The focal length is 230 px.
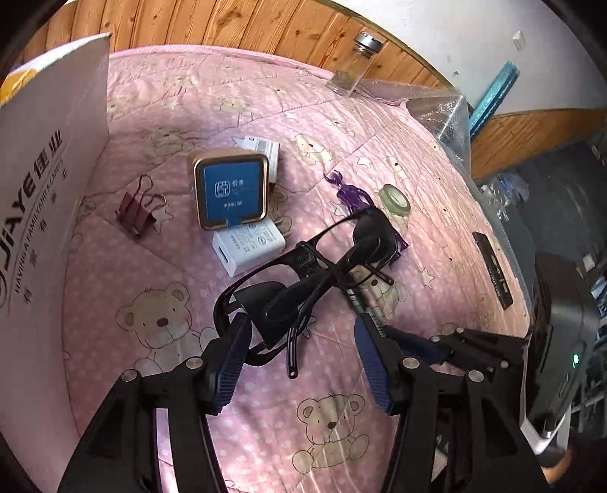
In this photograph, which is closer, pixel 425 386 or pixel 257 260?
pixel 425 386

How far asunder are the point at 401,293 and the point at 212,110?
1.019 feet

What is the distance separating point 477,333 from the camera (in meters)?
0.15

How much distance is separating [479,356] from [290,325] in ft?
0.46

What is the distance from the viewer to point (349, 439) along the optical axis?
0.13 m

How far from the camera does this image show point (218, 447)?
0.315 ft

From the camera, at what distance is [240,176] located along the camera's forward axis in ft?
0.43

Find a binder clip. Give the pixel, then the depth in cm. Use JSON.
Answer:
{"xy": [137, 212], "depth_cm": 13.4}

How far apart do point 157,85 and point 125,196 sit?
253mm

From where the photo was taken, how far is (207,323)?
0.13 metres

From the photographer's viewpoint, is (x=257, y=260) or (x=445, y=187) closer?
(x=257, y=260)

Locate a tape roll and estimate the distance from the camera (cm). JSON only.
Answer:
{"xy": [397, 199], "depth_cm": 29.6}

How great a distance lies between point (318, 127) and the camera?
1.025 ft

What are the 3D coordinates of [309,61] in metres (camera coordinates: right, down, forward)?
(0.017, -0.521, 0.459)

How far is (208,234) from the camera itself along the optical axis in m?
0.16

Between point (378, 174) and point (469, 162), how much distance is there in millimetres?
771

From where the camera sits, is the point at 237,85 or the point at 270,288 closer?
the point at 270,288

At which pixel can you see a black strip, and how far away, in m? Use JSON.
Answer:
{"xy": [493, 269], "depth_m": 0.357}

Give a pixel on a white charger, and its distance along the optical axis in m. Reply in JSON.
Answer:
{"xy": [249, 247], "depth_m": 0.150}

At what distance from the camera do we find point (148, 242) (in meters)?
0.14

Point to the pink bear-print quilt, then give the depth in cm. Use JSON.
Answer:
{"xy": [162, 335], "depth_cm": 11.7}

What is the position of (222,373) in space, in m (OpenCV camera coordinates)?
(-0.029, 0.042, 0.073)

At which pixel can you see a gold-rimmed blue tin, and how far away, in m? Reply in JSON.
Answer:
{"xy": [230, 190], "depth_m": 0.134}
